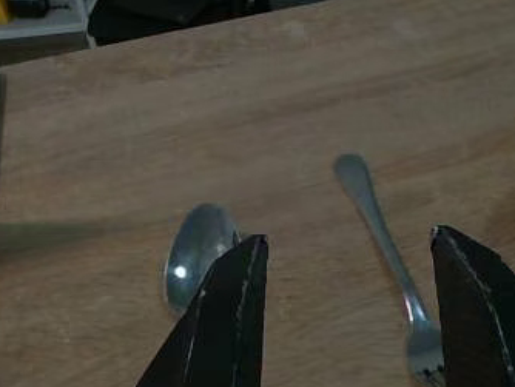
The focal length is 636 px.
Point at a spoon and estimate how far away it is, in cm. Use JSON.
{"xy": [197, 253], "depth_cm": 30.1}
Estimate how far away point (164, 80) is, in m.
0.47
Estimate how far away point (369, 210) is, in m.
0.34
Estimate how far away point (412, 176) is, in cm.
35.6
